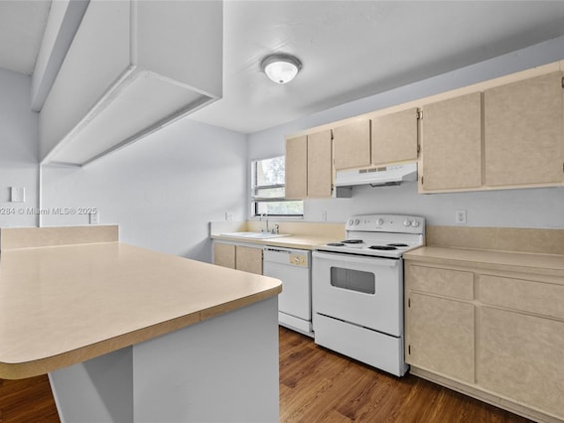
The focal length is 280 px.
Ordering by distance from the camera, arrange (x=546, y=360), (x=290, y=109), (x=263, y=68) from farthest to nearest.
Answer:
(x=290, y=109), (x=263, y=68), (x=546, y=360)

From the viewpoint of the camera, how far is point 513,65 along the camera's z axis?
6.77 feet

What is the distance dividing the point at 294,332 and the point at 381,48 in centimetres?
261

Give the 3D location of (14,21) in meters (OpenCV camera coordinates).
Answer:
(-1.63, -1.16, 1.74)

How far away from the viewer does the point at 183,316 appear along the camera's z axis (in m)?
0.77

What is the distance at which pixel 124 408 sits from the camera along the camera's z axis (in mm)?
739

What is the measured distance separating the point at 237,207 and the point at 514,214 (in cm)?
309

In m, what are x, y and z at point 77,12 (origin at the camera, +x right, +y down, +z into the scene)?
(-0.93, -0.91, 1.30)

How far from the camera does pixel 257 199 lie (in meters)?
4.01

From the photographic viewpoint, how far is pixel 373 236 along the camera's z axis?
2730 mm

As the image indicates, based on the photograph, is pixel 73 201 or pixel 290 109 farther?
pixel 290 109

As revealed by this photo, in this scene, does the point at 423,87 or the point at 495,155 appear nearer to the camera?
the point at 495,155

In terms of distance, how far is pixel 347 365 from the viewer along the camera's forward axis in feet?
7.21

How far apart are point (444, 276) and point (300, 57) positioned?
6.16ft

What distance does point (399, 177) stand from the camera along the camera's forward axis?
7.38 feet

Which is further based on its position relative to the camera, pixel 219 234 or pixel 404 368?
pixel 219 234

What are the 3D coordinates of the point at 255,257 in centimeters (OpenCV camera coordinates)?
(-29, 51, 309)

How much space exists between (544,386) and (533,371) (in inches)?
3.1

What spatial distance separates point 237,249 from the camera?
3285 millimetres

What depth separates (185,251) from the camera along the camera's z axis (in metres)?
3.42

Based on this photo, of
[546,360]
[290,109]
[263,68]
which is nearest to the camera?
[546,360]

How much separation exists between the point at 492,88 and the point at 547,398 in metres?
1.88

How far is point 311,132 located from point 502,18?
169 cm
